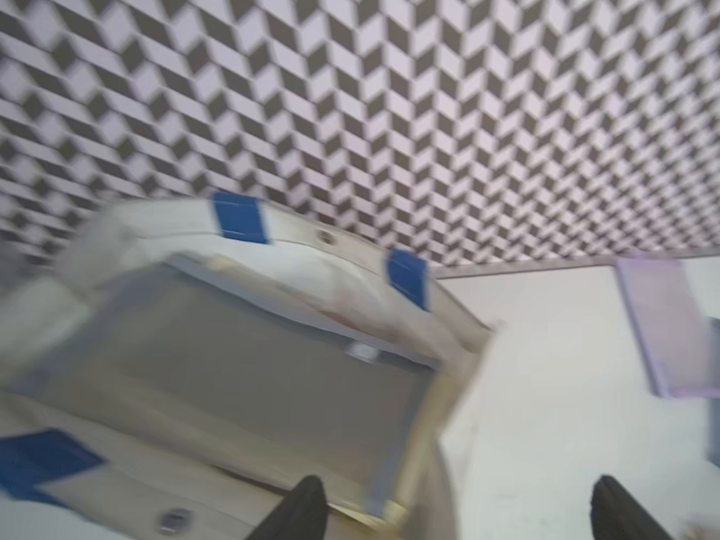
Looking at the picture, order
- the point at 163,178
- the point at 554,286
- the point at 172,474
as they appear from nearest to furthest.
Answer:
the point at 172,474, the point at 163,178, the point at 554,286

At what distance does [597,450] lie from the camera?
0.375m

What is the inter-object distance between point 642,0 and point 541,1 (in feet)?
0.309

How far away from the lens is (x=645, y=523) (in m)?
0.062

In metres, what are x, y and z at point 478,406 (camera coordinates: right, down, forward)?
(0.147, 0.158, 0.421)

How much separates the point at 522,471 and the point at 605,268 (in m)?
0.341

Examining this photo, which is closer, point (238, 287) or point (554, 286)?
point (238, 287)

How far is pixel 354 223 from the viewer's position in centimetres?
50.0

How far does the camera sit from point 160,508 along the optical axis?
0.206m

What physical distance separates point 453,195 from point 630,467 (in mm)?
369

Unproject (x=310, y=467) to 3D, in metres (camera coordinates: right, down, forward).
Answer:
(-0.027, 0.112, 0.224)

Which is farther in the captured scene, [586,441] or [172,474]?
[586,441]

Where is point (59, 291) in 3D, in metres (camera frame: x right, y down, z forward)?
(-0.193, 0.014, 0.279)

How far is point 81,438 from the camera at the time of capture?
0.231 m

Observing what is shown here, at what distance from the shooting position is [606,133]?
1.261 ft

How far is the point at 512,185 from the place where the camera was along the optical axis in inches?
17.49

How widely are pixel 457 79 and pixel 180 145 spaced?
0.292 meters

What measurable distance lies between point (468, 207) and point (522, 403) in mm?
248

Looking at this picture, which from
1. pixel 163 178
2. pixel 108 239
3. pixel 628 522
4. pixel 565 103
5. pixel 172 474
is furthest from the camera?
pixel 163 178

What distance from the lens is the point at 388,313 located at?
27.6cm

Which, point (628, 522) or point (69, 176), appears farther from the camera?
point (69, 176)

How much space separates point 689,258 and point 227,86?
702 millimetres

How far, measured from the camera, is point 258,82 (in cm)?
36.7
